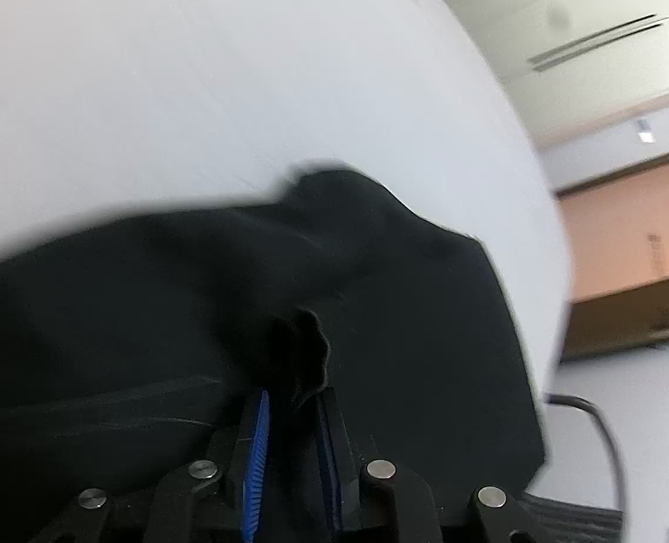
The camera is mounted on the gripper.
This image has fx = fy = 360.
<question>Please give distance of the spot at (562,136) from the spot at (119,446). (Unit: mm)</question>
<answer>Roughly 2718 mm</answer>
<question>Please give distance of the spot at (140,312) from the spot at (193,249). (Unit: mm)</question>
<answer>Roughly 28 mm</answer>
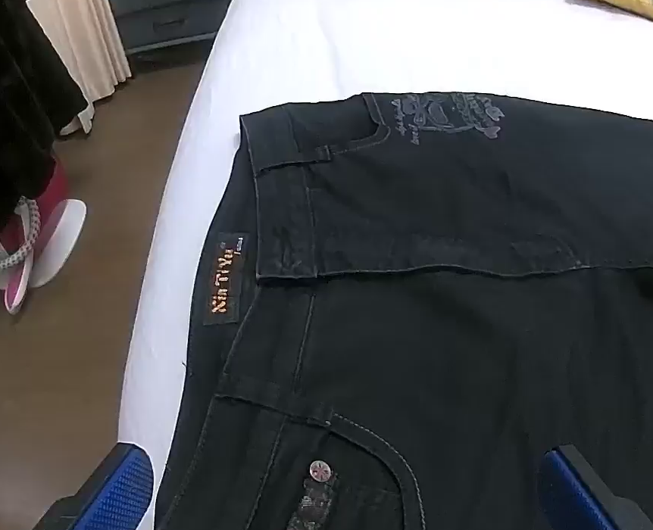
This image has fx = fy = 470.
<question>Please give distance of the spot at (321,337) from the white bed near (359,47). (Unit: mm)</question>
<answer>Roughly 391 mm</answer>
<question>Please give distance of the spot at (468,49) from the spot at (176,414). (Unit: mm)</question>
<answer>Roughly 501 mm</answer>
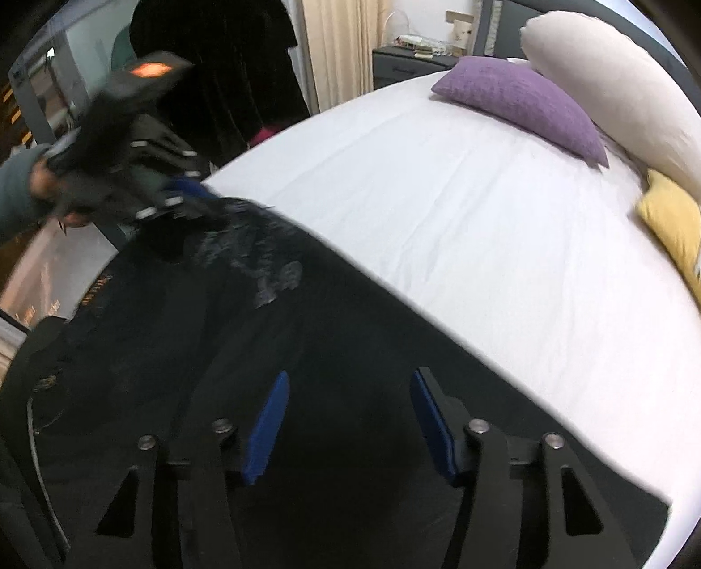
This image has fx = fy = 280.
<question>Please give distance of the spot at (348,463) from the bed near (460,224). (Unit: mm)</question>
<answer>Roughly 222 mm</answer>
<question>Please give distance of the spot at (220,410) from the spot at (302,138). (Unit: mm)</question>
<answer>Roughly 333 mm</answer>
